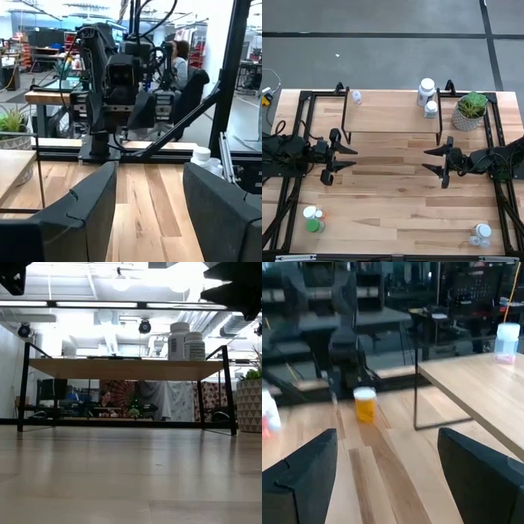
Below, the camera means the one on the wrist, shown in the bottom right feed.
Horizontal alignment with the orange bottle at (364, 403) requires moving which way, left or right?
left
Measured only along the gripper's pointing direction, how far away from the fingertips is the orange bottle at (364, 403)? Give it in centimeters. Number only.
38.6
